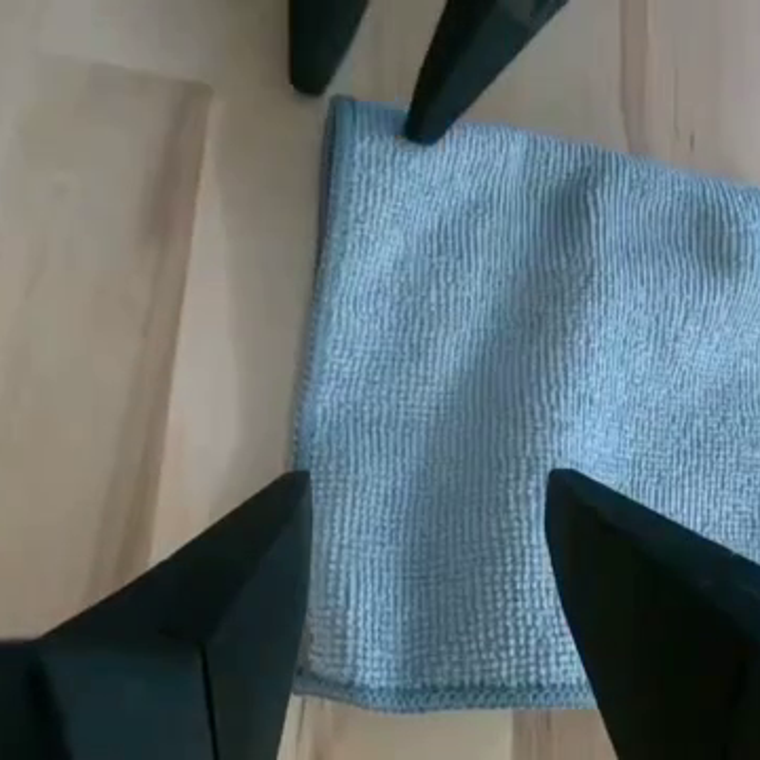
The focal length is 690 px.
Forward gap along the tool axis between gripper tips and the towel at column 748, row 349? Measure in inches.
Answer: Roughly 3.8 inches.
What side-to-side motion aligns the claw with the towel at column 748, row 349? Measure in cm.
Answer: My estimate is 10.3 centimetres to the right.
